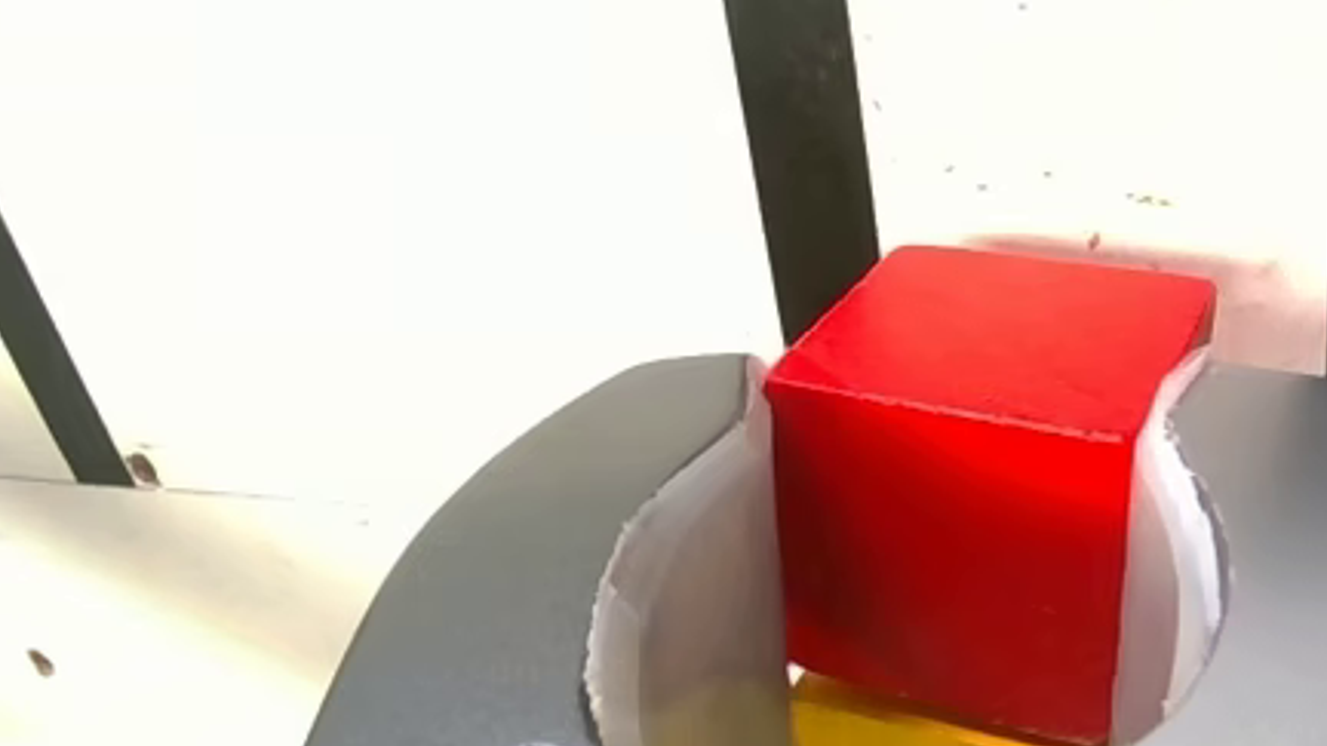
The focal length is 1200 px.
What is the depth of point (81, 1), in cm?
21.0
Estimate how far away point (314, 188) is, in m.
0.212
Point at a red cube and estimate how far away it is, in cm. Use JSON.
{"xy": [987, 483], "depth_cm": 11.3}
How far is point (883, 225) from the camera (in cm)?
17.6
